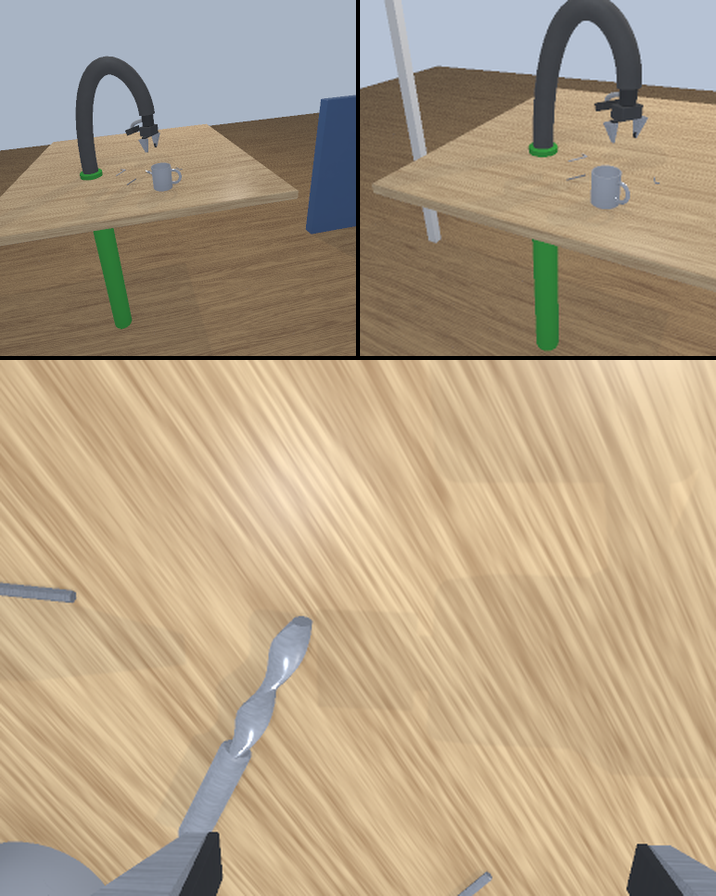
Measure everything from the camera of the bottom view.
[INFO] closest between pixel <303, 596> and pixel <106, 792>: pixel <303, 596>
[INFO] closer to viewer pixel <333, 715> vs pixel <539, 549>: pixel <539, 549>
[INFO] depth reading for pixel <36, 494> (mm): 155
